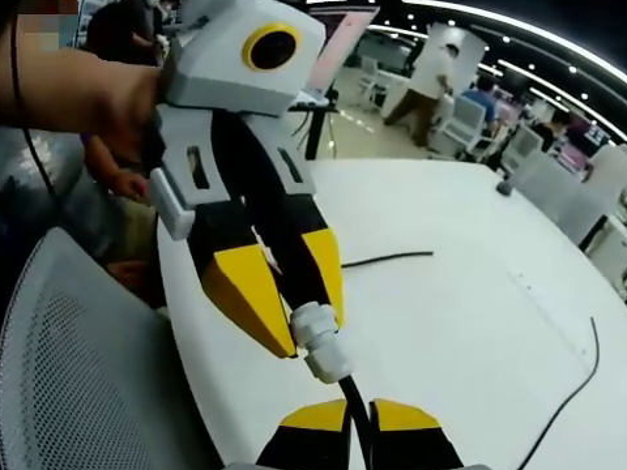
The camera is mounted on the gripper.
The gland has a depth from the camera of 4.1 inches.
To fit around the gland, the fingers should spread 0.6 inches.
